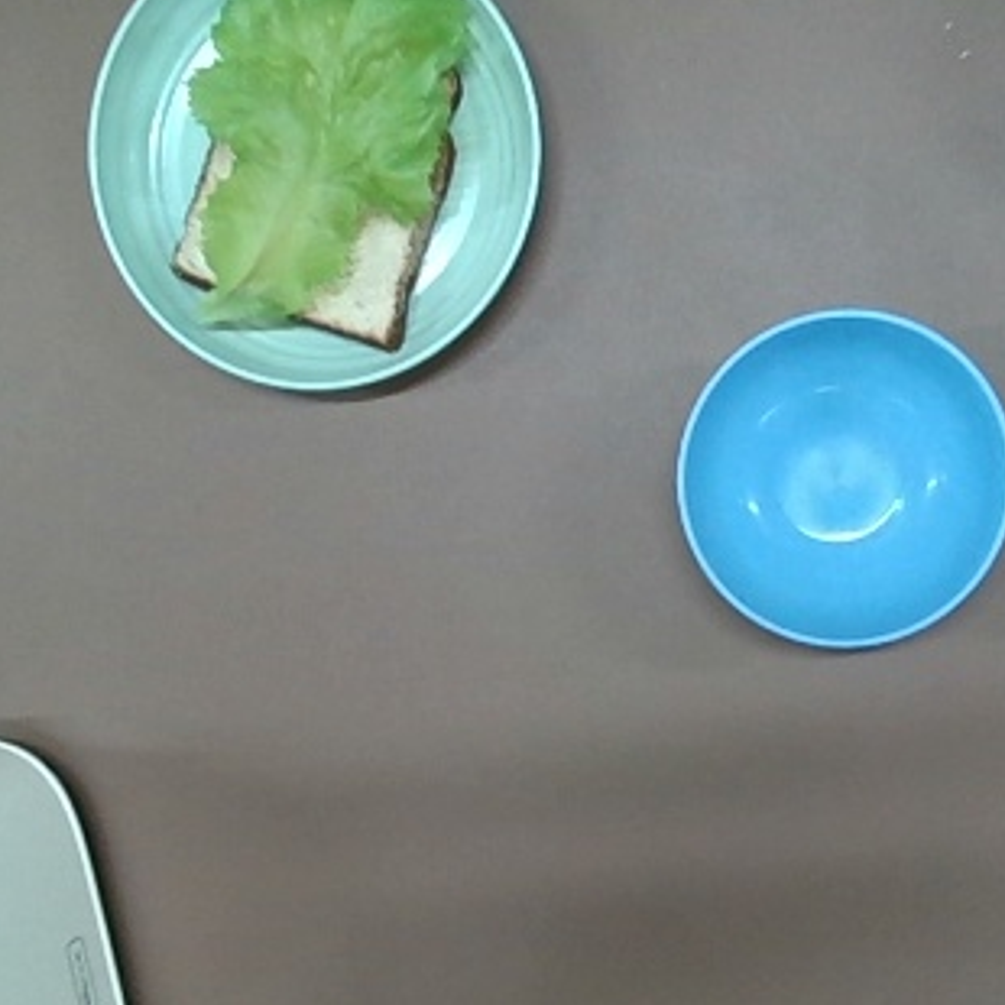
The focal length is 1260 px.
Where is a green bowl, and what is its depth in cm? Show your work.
Location: (144, 134)
Opposite edges: (89, 150), (539, 150)
Span in the image = 539 - 89 = 450 px
True span ~ 19.6 cm
Depth = focal length * true span / span in the image = 1260 * 19.6 / 450 = 54.9 cm
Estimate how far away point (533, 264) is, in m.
0.554
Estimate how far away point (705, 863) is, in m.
0.579
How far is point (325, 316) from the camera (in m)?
0.544
